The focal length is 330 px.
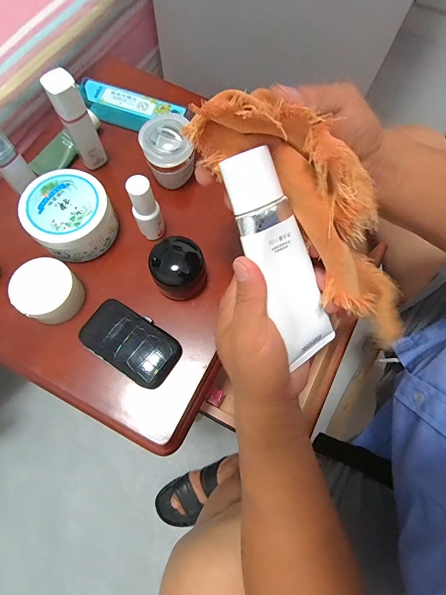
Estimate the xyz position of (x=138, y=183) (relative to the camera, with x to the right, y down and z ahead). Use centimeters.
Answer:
(-8.7, -11.8, 34.6)

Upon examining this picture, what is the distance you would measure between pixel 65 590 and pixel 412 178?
96.1 cm

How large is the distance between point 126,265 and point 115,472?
0.59 metres

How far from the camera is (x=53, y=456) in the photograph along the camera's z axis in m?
0.78

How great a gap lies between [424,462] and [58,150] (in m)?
0.55

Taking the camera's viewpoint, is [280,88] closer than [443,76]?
Yes

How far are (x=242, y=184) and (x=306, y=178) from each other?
0.04 meters

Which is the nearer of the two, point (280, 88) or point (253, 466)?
point (280, 88)

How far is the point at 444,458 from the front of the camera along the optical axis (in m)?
0.29

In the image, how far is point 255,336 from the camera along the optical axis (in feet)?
0.78

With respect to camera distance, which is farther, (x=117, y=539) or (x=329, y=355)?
(x=117, y=539)

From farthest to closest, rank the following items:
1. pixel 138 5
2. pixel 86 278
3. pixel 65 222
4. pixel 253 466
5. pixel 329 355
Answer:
1. pixel 138 5
2. pixel 329 355
3. pixel 86 278
4. pixel 65 222
5. pixel 253 466

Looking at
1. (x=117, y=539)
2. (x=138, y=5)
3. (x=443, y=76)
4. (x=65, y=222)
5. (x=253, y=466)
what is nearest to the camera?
(x=253, y=466)

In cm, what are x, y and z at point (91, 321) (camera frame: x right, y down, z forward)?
(-14.9, 2.7, 37.8)

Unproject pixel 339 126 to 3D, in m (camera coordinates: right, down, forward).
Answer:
(0.086, -0.126, 0.247)

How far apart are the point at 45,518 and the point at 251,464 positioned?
28.36 inches

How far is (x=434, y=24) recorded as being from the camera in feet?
3.98

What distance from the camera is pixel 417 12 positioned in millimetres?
1213

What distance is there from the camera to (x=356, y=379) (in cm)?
83.6

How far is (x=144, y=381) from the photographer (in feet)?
1.17

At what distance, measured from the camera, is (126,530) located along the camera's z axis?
0.74m

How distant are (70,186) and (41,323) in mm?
161

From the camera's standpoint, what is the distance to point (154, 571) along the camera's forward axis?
0.72m
